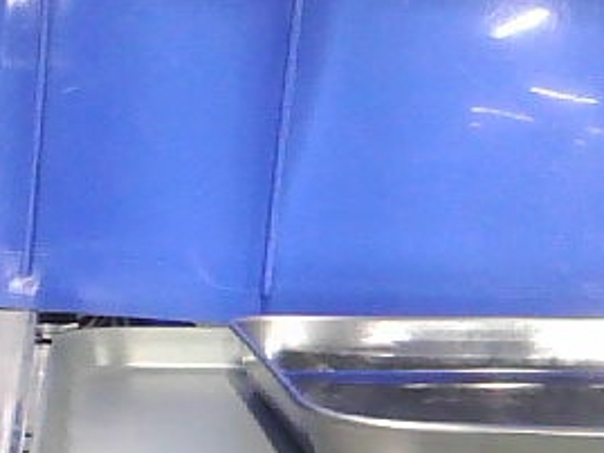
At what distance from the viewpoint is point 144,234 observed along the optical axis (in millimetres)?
444

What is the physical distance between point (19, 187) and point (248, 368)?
0.387ft

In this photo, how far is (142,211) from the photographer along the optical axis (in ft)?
1.45

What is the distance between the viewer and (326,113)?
45.3 centimetres

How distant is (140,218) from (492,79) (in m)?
0.15

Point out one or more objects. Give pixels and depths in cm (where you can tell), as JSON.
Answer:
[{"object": "blue bin", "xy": [382, 102], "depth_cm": 45.9}, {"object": "silver tray", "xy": [562, 415]}]

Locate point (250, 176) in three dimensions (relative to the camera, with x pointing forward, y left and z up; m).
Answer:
(0.450, 0.021, 0.020)

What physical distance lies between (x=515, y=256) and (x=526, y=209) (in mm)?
20

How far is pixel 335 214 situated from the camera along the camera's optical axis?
1.518 feet

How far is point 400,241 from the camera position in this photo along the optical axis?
473 millimetres

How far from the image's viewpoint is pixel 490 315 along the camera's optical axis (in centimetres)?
49.2

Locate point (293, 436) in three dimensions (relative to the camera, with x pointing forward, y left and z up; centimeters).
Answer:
(36.3, 0.3, -6.8)

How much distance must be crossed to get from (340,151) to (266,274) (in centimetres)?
5.8

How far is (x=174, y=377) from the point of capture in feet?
1.42

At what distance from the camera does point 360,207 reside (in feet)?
1.53
